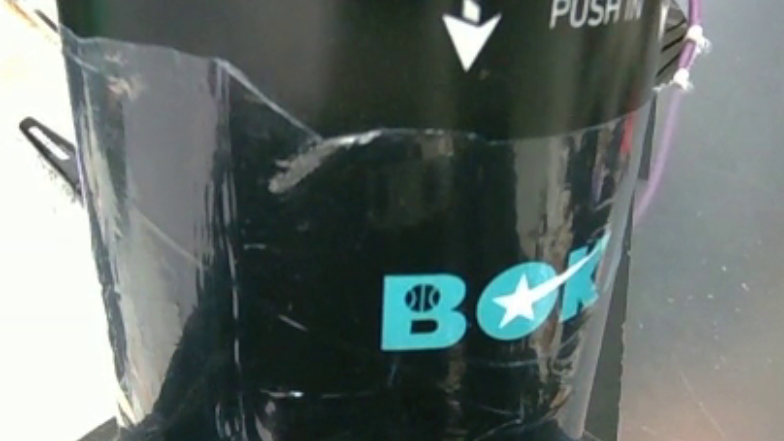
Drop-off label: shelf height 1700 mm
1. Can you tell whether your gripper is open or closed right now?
No, I can't tell from this view, because my gripper's jaws aren't clearly visible.
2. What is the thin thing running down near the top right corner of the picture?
It looks like a thin purple cord or wire with small white pieces on it.
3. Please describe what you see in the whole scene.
A glossy black, rounded object fills most of the view, with a white down arrow, the words "PUSH IN" and turquoise lettering with a star on it. Its shiny covering looks creased and scuffed. The background is very bright on the left and grey on the right, where a thin purple cord hangs.
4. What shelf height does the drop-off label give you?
The label gives a shelf height of 1700 mm.
